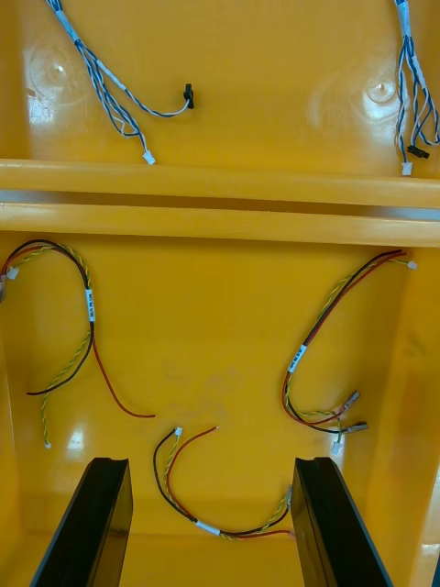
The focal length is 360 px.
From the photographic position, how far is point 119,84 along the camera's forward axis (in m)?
0.23

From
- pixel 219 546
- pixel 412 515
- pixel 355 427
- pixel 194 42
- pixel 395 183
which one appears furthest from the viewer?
pixel 219 546

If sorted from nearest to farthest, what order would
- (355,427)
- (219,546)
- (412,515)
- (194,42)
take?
1. (194,42)
2. (412,515)
3. (355,427)
4. (219,546)

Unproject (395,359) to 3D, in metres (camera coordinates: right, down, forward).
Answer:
(0.141, 0.051, 0.278)

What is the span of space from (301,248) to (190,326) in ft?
0.33

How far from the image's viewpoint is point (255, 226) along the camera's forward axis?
7.53 inches

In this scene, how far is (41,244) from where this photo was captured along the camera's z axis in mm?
253

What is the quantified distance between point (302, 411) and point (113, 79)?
0.28m

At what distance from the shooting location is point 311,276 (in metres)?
0.26

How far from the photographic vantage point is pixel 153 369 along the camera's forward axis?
0.918ft

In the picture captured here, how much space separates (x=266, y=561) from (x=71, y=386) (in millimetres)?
223

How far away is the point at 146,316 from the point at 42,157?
0.13 m

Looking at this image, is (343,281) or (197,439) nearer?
(343,281)

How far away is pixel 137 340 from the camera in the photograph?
0.899ft

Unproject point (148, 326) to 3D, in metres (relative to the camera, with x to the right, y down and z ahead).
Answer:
(-0.048, 0.025, 0.271)

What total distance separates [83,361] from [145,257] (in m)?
0.09

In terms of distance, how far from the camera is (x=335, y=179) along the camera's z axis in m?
0.19

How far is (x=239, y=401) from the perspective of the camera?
0.943 feet

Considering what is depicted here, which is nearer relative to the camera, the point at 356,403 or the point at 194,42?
the point at 194,42

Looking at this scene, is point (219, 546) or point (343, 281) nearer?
point (343, 281)

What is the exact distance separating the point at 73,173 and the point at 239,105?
0.12 meters

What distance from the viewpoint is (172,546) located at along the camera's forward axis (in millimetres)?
314

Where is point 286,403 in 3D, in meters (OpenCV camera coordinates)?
(0.059, 0.087, 0.286)
